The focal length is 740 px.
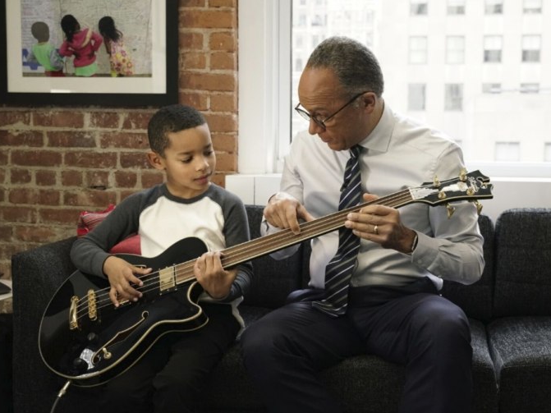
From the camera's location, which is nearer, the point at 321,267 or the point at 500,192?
the point at 321,267

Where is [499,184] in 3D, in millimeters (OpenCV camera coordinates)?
(864, -85, 2854)

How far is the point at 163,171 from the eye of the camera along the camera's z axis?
3.09m

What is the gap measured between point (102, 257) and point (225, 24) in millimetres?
1213

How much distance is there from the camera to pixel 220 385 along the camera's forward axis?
2133 mm

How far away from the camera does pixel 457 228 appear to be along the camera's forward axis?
2.10 metres

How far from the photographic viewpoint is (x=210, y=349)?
2090mm

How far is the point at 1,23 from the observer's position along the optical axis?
10.4 ft

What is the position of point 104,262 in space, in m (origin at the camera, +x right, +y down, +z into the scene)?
(-0.50, 0.16, 2.19)

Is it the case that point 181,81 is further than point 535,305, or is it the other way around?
point 181,81

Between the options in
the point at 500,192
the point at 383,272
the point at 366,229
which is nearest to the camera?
the point at 366,229

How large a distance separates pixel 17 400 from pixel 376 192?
125cm

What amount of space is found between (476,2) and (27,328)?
2.11 meters

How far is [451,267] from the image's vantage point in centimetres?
201

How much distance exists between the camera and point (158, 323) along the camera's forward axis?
2.00 metres

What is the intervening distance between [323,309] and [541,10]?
1.62 meters

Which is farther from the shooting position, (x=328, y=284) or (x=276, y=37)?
(x=276, y=37)

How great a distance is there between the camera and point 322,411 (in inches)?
76.9

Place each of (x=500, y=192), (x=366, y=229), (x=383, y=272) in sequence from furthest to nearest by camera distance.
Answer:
1. (x=500, y=192)
2. (x=383, y=272)
3. (x=366, y=229)

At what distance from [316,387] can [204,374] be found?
1.02ft

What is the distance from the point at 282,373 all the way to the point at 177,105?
95 centimetres

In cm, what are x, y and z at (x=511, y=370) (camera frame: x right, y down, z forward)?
(65, 45, 205)

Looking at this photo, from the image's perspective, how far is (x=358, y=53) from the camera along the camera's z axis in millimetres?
2101
